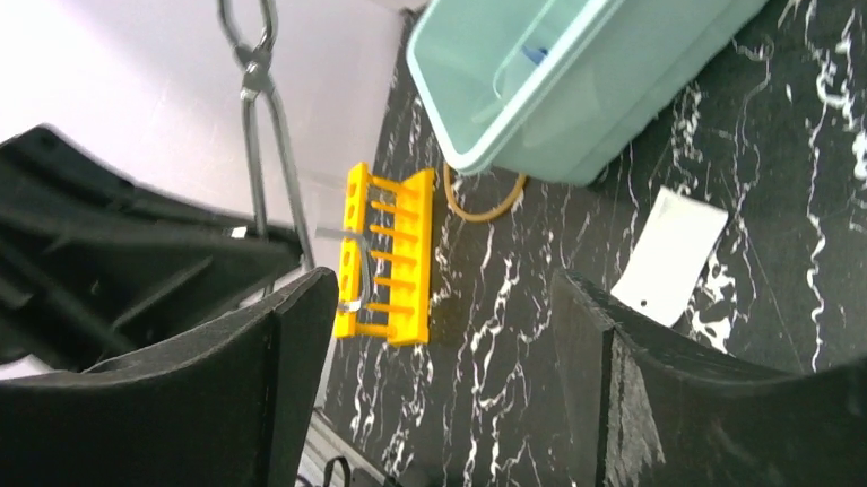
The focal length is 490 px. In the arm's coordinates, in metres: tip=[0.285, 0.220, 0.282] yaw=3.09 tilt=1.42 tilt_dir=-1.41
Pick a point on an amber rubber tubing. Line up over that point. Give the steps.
Amber rubber tubing: at (477, 218)
Spot straight below the gripper: (795, 359)
Error right in the image ~ -0.285 m
Error up in the image ~ 0.200 m
Image right, in the arm's axes = (cos(yaw), sin(yaw)) = (cos(3.09), sin(3.09)) = (-0.999, 0.052)
Image up, in the arm's axes = (-sin(yaw), cos(yaw)) = (-0.052, -0.999)
Move = error right * image right + error up * image up = -0.285 * (-0.999, 0.052) + 0.200 * (-0.052, -0.999) = (0.274, -0.215) m
New position = tip + move = (0.285, 0.220) + (0.274, -0.215) = (0.559, 0.005) m
Distance to move = sqrt(0.274**2 + (-0.215)**2) = 0.348 m
Lined up before moving (within 0.02 m)? 0.348 >= 0.02, so no
